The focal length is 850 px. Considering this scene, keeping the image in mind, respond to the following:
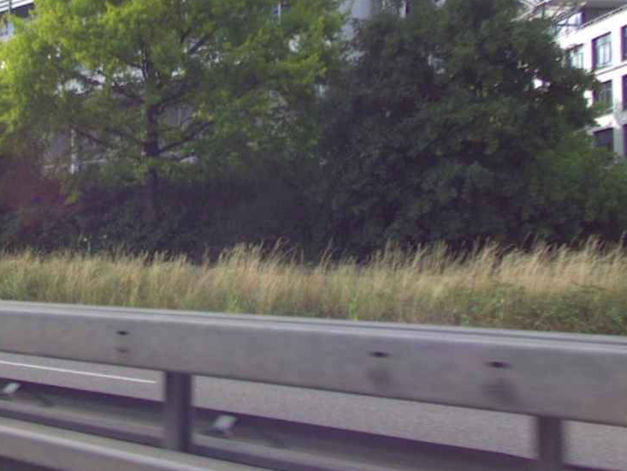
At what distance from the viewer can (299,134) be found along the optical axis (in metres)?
28.1

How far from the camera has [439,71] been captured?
25674 mm

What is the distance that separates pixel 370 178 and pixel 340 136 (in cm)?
163

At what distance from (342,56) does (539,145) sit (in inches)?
237

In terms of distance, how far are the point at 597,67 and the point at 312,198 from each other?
797 centimetres

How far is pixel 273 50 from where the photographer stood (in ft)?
85.3

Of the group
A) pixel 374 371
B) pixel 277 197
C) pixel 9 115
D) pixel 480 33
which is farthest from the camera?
pixel 9 115

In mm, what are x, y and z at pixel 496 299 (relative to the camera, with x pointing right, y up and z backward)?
(3042, -1066, -15761)

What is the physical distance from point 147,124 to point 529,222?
40.8 ft

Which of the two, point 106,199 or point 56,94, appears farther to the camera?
point 106,199

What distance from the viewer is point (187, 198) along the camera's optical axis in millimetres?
28864

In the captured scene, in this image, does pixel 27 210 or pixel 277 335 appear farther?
pixel 27 210

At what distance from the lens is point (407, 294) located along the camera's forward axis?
1695cm

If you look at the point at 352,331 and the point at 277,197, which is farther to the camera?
the point at 277,197

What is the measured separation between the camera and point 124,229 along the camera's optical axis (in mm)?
27546

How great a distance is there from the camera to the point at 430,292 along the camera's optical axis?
1692 cm

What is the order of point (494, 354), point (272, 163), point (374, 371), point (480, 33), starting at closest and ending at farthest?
point (374, 371) → point (494, 354) → point (480, 33) → point (272, 163)

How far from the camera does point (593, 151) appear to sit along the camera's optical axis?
29520mm

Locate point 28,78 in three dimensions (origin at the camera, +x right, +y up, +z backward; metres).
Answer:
(-8.49, 4.61, -24.57)

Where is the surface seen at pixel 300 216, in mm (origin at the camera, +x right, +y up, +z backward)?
(-481, 609, -27610)

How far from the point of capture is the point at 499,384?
439 inches

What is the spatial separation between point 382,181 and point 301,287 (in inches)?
259

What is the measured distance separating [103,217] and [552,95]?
1416cm
